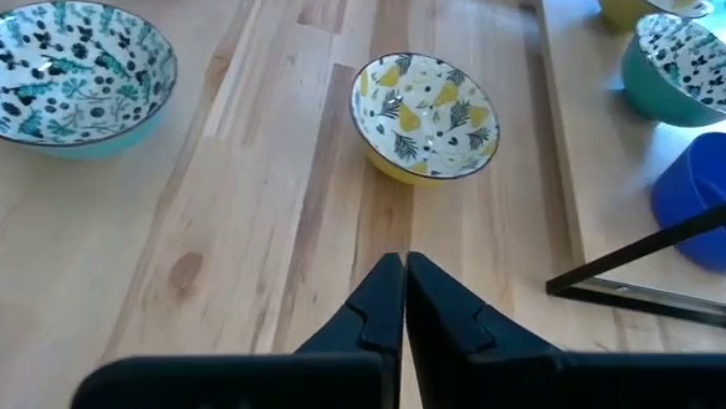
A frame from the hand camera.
- Quick one: depth of point x=64, y=183? Give it in cm. Leave out the unit.
= 27.8
- Quick one: depth of the yellow patterned bowl at pixel x=425, y=116? Give it in cm. Leave out the unit.
= 35.7
- Quick one: depth of point x=106, y=170? Give it in cm. Leave out the unit.
= 28.8
- Quick one: depth of point x=509, y=66? Give it in cm. Leave out the unit.
= 43.8
- Quick one: depth of point x=638, y=272? Give it in cm. Leave out the unit.
= 29.9
